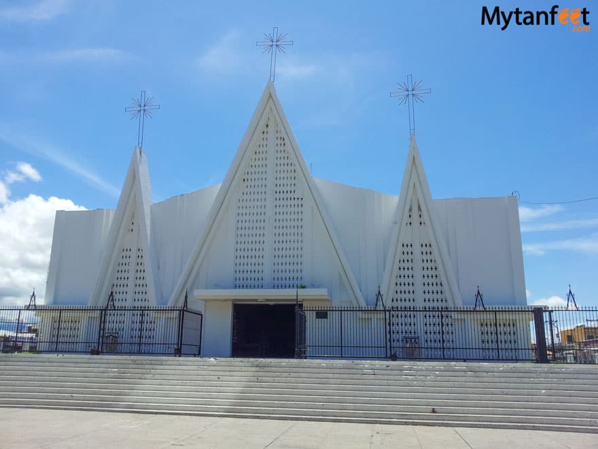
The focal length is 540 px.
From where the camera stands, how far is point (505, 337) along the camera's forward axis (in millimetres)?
21359

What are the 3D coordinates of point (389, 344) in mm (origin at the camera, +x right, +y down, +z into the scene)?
(3633, 4840, 21875)

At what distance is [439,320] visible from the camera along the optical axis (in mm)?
21938

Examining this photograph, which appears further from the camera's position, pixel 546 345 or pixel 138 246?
pixel 138 246

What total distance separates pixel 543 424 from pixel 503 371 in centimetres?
231

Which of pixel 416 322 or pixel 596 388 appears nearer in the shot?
pixel 596 388

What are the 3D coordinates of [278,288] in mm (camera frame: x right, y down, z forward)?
(-847, 2685, 22906)

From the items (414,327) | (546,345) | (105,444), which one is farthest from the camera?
(414,327)

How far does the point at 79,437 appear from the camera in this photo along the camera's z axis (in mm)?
10094

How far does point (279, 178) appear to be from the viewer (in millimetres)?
24453

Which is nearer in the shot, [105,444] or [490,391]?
[105,444]

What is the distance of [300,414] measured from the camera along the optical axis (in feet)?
43.0

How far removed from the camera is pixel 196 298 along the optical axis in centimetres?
2309

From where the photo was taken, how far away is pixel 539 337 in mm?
16062

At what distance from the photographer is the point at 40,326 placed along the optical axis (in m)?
24.3

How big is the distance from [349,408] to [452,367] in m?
3.30

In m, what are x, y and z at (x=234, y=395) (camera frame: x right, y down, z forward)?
(-1.69, 4.46, 14.16)

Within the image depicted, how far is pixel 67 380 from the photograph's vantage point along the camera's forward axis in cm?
1588

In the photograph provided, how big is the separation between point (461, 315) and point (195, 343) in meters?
11.0

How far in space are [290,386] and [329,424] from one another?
2.36m

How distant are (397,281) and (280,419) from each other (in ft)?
35.8

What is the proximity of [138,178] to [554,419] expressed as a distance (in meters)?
19.9

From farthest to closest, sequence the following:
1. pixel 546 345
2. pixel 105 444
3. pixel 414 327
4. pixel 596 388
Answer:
pixel 414 327, pixel 546 345, pixel 596 388, pixel 105 444
